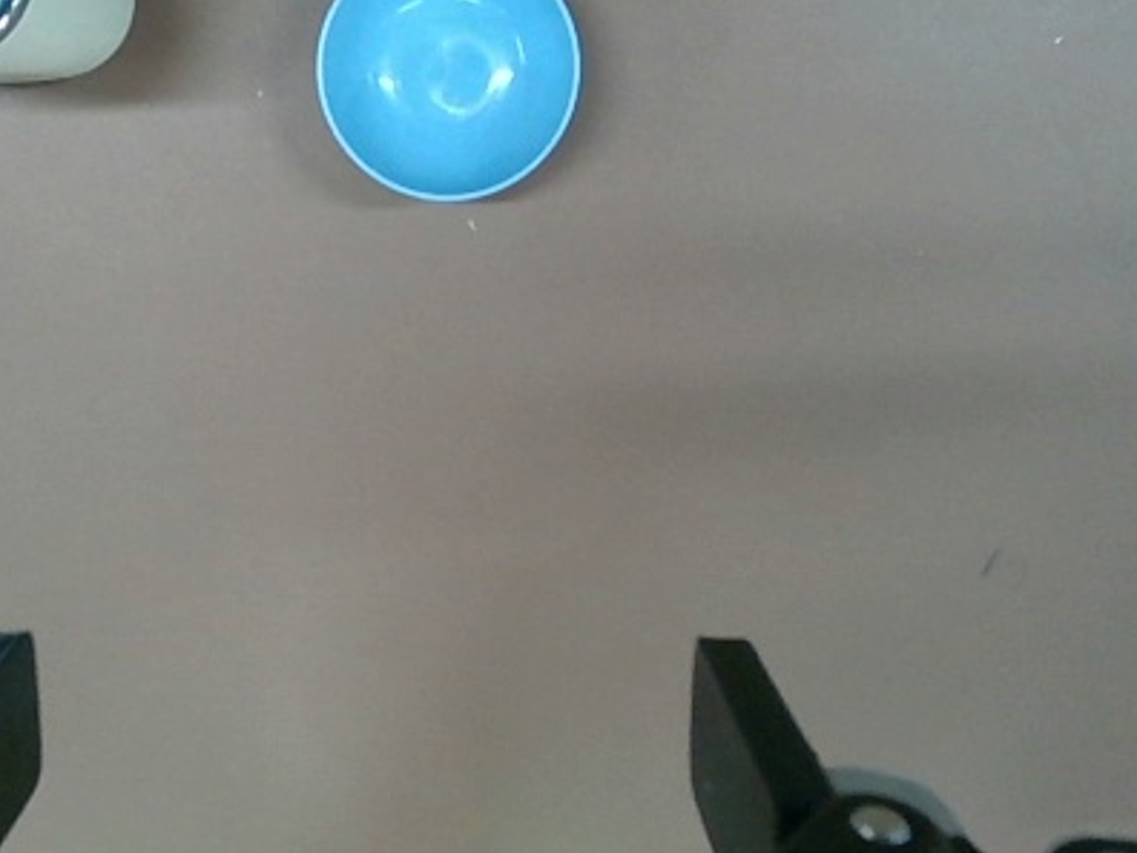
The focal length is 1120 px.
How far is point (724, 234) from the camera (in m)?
0.636
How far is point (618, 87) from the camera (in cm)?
62.5
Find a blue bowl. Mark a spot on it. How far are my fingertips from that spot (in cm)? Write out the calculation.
Where the fingertips would meet: pixel (364, 706), depth ≈ 16.4 cm
Blue bowl: pixel (446, 56), depth ≈ 60.0 cm
Ahead = object depth - fingertip depth = 60.0 - 16.4 = 43.6 cm
Right of the fingertips ≈ 1.7 cm
Down from the fingertips ≈ -18.6 cm
Straight-line distance = sqrt(ahead^2 + right^2 + down^2) = sqrt(43.6^2 + 1.7^2 + (-18.6)^2) = 47.4 cm
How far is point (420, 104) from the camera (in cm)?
60.4
